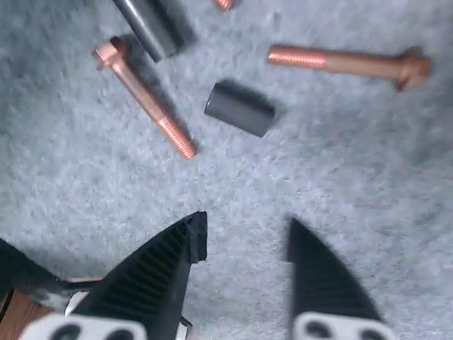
longest extent of the sleeve near column 239, row 108:
0.035 m.
the bolt near column 145, row 95 distance from viewpoint:
0.166 m.
